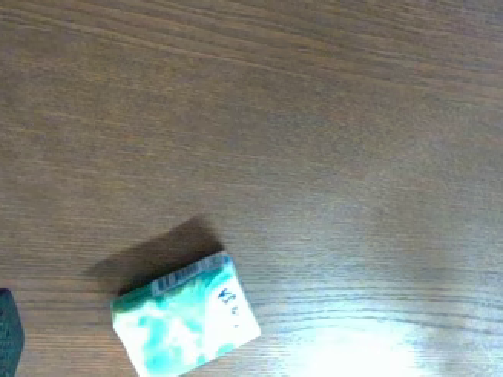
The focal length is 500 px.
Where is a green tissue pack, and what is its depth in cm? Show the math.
Position in the image: (183, 316)
Opposite edges: (126, 348), (241, 291)
Size in the image = √((241 - 126)² + (348 - 291)²) = 128 px
Actual size ≈ 7.2 cm
Depth = focal length × actual size / size in the image = 500 × 7.2 / 128 = 28.1 cm
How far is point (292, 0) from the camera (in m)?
0.291
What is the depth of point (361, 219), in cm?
32.8
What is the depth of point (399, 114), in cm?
32.0
